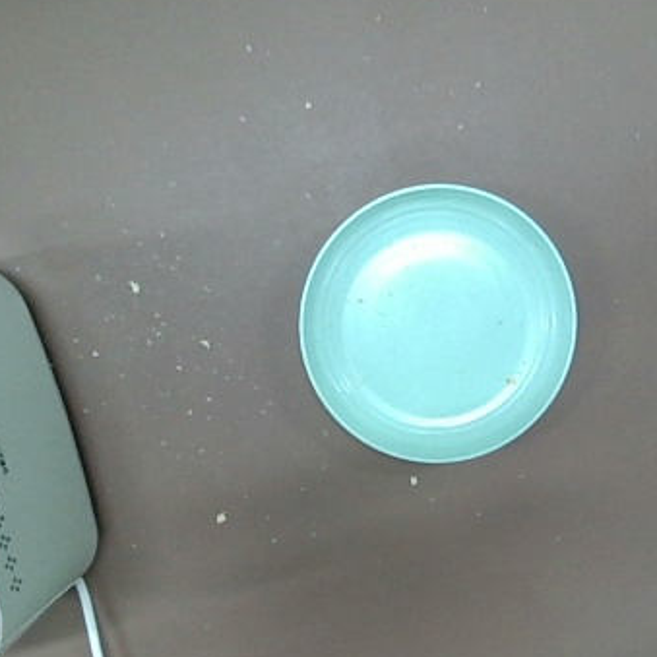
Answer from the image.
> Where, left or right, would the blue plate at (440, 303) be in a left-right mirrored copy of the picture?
Left.
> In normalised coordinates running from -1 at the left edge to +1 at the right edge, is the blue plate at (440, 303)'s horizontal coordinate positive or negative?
Positive.
